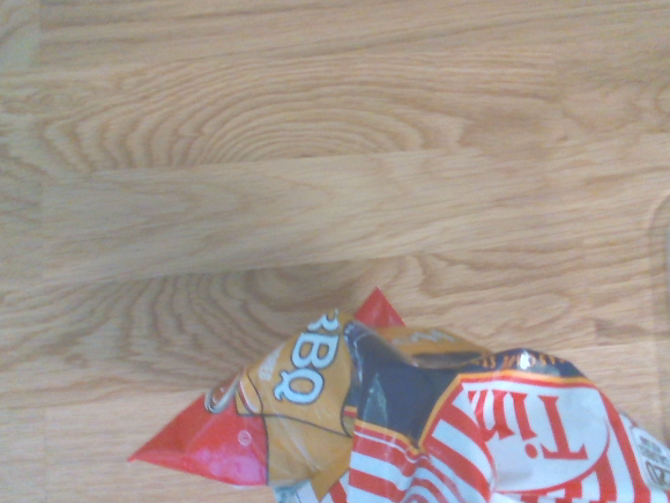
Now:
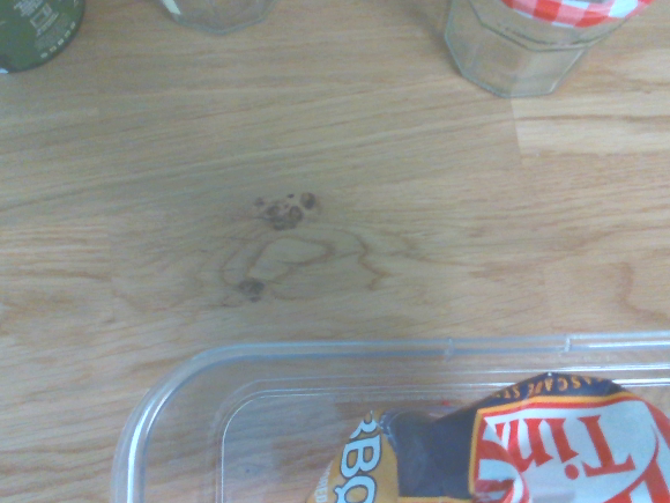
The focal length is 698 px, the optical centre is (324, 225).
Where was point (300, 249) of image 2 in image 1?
out of view
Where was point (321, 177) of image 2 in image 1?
out of view
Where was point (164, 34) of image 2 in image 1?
out of view
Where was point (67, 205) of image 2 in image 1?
[515, 32]
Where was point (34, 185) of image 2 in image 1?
[483, 12]
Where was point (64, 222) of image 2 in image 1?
[513, 47]
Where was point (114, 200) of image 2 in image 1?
[557, 31]
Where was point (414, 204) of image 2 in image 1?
out of view
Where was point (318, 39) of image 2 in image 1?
out of view
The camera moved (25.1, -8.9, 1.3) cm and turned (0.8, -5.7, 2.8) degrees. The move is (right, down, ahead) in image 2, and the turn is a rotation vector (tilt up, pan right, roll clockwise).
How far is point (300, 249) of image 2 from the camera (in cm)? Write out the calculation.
In image 1: out of view, so can't triangulate
Depth by eye ≈ 33.4 cm
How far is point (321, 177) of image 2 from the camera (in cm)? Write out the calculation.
In image 1: out of view, so can't triangulate
Depth by eye ≈ 34.1 cm
